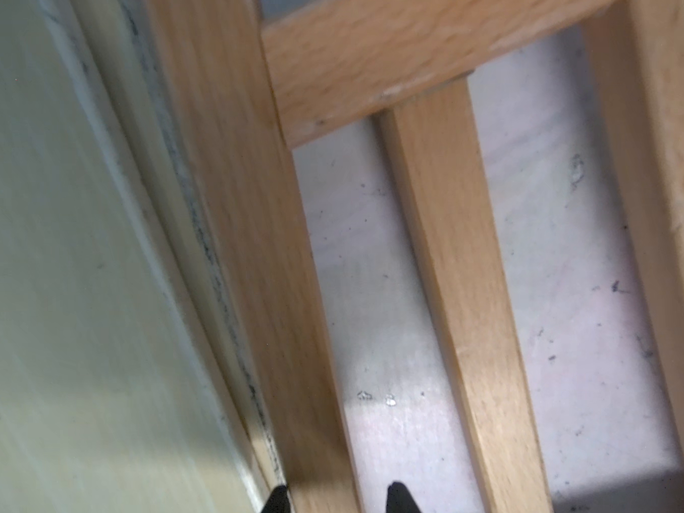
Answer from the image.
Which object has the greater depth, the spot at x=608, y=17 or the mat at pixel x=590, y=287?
mat at pixel x=590, y=287
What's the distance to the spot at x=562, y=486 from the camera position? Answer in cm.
11.2
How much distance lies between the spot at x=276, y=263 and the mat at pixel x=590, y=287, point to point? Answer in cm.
9.2
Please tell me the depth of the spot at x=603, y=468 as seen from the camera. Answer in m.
0.111
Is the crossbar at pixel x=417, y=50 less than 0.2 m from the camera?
yes
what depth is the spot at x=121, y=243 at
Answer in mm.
86
